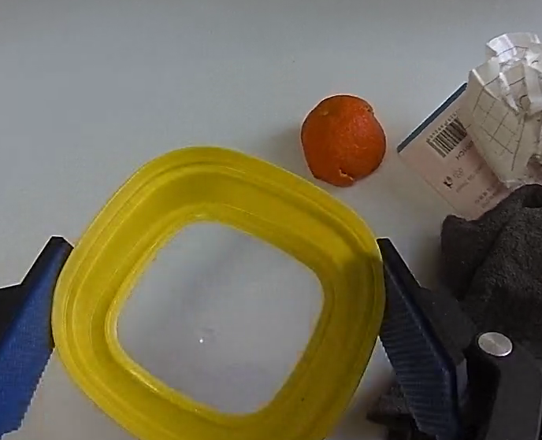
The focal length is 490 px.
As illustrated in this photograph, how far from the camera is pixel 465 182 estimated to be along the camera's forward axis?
21.1cm

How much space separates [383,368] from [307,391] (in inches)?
2.98

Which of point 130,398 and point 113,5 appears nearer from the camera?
point 130,398

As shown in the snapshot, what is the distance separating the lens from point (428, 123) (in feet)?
0.750

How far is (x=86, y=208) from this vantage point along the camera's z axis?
0.215 m

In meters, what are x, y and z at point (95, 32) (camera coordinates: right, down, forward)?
(-0.123, -0.129, 0.303)

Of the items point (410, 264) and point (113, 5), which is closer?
point (410, 264)

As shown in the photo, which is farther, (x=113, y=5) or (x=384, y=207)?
(x=113, y=5)

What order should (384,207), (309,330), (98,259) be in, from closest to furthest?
1. (98,259)
2. (309,330)
3. (384,207)

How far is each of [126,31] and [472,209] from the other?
0.247m

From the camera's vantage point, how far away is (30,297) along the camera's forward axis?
0.294 ft

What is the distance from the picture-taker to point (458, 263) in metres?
0.176

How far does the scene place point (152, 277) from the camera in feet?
0.637

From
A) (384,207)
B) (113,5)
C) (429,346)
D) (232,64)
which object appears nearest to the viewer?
(429,346)

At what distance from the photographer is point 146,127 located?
0.245m

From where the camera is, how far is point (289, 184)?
12.1 centimetres

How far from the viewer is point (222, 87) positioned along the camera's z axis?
0.262 metres

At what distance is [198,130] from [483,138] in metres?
0.140

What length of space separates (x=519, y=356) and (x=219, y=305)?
5.07 inches

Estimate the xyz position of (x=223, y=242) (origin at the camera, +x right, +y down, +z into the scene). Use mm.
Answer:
(-20, 10, 204)

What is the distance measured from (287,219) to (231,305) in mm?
76

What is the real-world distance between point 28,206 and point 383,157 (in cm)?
17.1

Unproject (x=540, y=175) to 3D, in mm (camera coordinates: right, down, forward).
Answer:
(111, -13, 176)
